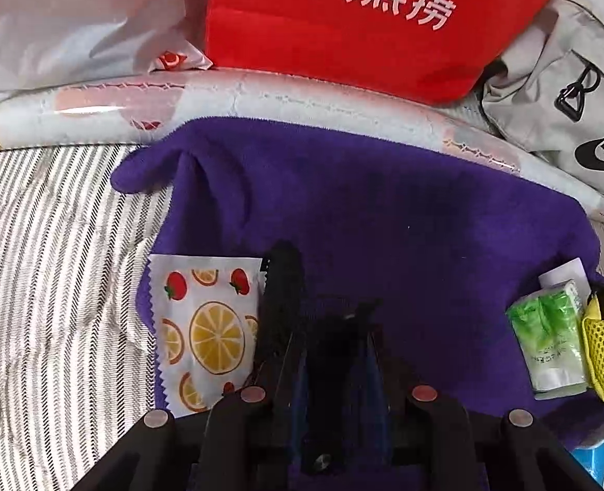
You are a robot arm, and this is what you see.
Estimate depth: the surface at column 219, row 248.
0.154 m
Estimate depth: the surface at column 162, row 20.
0.160 m
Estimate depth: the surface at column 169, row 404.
0.098 m
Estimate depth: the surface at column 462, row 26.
0.167 m
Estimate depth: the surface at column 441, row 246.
0.193 m
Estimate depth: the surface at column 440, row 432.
0.057 m
